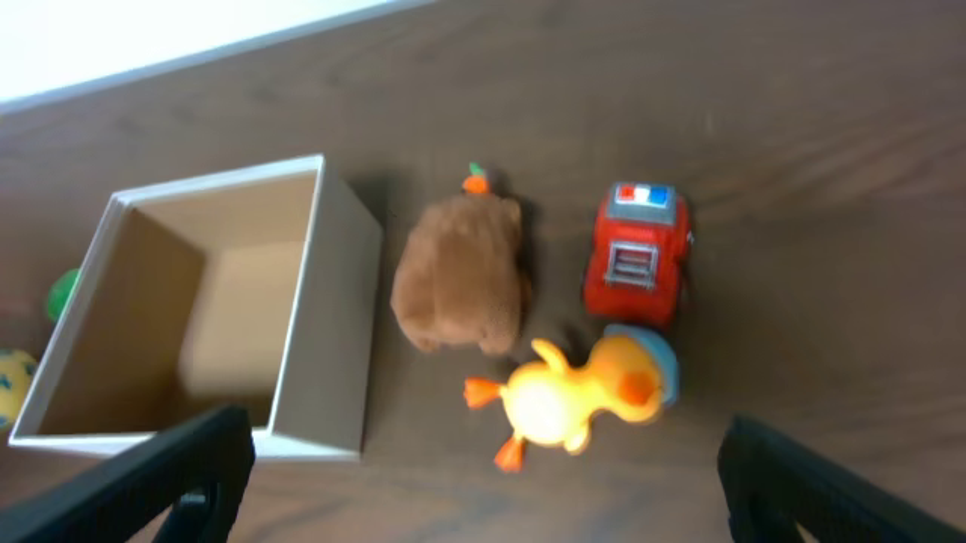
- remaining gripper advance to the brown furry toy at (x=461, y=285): 19.7 centimeters.
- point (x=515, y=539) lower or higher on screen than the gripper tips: Lower.
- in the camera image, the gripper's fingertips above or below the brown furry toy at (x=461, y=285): Below.
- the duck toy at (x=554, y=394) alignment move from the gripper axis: Right 4.3 centimeters; down 11.1 centimeters.
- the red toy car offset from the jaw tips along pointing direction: 20.2 centimeters.
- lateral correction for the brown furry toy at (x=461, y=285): Left.
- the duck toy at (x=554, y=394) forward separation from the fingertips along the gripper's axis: 15.5 centimeters.
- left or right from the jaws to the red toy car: Right.
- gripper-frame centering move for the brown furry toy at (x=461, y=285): Left 1.2 centimeters; down 6.2 centimeters.
